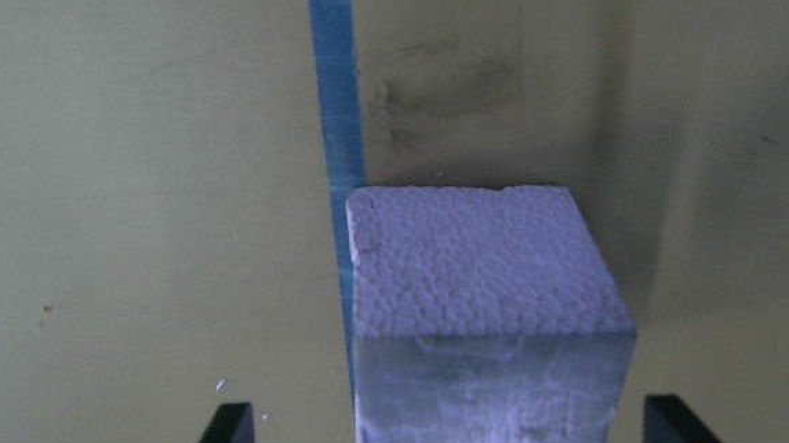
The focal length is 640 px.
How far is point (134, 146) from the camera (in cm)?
16.6
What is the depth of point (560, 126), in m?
0.167
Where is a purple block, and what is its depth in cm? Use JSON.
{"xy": [490, 327], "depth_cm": 13.0}
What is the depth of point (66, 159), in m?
0.168
